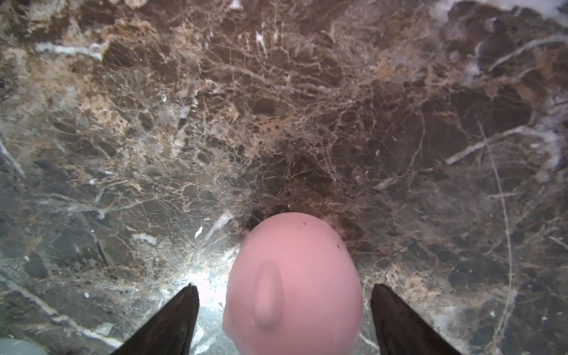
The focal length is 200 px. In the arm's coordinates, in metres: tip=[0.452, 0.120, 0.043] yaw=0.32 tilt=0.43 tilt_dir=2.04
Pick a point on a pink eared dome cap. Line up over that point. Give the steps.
Pink eared dome cap: at (292, 286)
Spot straight below the gripper: (282, 296)
Gap right in the image ≈ 0.005 m
Gap up in the image ≈ 0.016 m
Image right, in the arm's axes = (cos(yaw), sin(yaw)) = (cos(0.32), sin(0.32)) = (0.949, 0.315)
Image up, in the arm's axes = (-sin(yaw), cos(yaw)) = (-0.315, 0.949)
Move = gap right × image right + gap up × image up = 0.005 × (0.949, 0.315) + 0.016 × (-0.315, 0.949) = (0.000, 0.017) m
Goal = tip + move = (0.452, 0.120) + (0.000, 0.017) = (0.452, 0.137) m
Length of the move = √(0.000² + 0.017²) = 0.017 m
Lined up already (within 0.02 m)? 0.017 < 0.02, so yes
